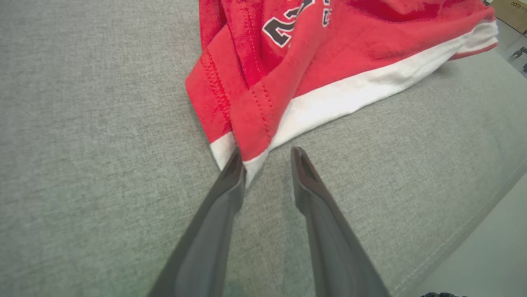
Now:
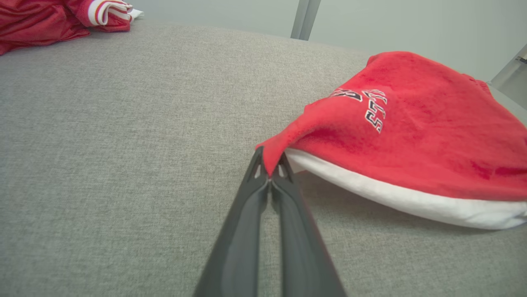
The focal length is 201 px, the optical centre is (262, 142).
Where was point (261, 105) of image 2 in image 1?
[58, 21]
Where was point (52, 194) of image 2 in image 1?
out of view
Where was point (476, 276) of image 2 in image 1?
[376, 187]
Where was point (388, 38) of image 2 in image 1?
out of view
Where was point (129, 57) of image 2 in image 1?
out of view
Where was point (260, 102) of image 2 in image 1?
[58, 17]
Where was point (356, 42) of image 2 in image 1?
out of view
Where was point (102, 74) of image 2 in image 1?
out of view
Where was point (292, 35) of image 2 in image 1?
out of view
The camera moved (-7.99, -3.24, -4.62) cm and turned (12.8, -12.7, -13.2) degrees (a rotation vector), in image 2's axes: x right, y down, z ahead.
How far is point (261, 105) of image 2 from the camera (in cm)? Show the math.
In image 1: (58, 21)
Lens distortion: too large to triangulate
Depth ≈ 20.5 cm
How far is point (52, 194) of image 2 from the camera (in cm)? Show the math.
In image 1: out of view, so can't triangulate
Depth ≈ 12.1 cm
